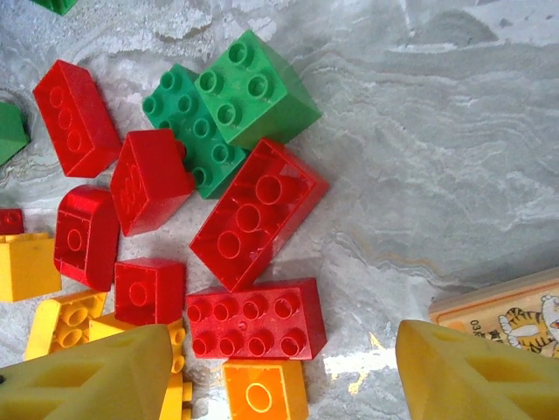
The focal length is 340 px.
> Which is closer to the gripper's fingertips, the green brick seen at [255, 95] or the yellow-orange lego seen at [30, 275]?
The green brick.
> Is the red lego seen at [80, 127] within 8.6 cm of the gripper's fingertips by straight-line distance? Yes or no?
No.
